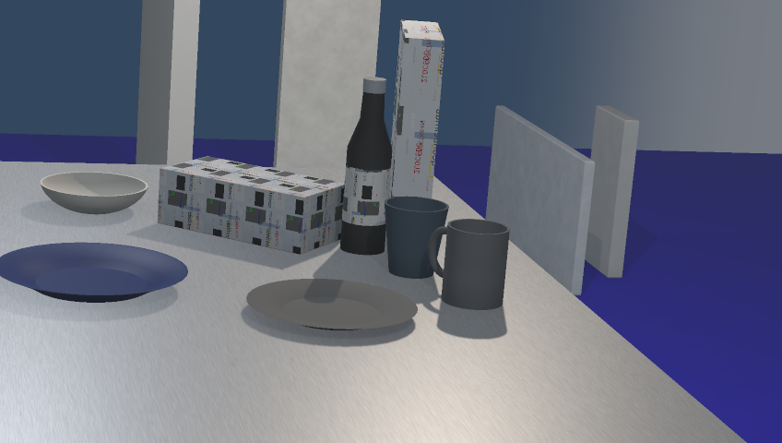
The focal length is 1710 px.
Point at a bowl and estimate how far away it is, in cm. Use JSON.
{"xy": [93, 185], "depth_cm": 245.3}
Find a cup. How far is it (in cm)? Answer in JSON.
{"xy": [412, 233], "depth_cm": 215.0}
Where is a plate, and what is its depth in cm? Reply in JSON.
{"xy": [91, 270], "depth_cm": 208.2}
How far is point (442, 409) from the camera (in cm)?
171.3
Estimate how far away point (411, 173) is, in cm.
239.5
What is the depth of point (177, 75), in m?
5.03
